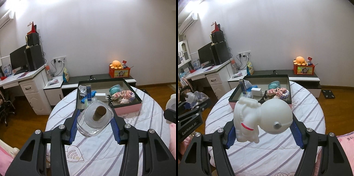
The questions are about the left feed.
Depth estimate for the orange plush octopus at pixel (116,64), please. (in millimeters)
about 1209 millimeters

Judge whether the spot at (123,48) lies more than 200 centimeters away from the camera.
no

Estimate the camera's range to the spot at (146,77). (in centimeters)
about 155.5 centimeters

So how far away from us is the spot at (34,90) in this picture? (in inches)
about 38.8 inches

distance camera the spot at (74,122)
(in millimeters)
about 89 millimeters

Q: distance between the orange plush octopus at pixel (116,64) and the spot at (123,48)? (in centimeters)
about 38.2 centimeters

